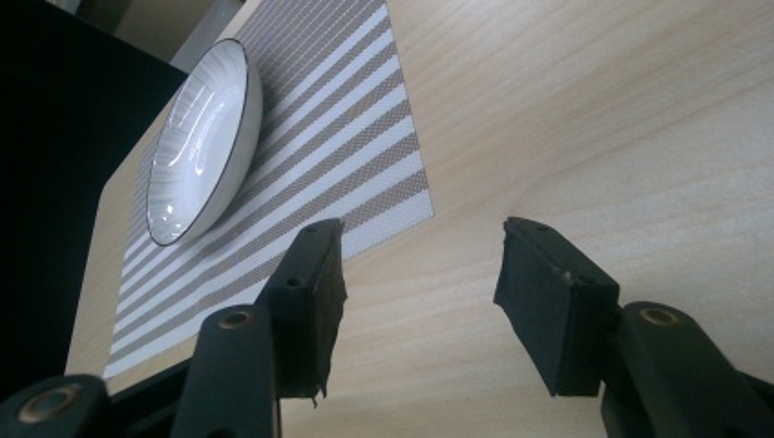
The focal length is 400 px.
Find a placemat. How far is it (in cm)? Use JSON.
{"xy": [336, 168], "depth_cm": 23.8}
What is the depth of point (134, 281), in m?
0.441
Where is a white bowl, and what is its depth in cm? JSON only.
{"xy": [209, 139], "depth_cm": 37.6}
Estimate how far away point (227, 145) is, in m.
0.351
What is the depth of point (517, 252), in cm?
9.1
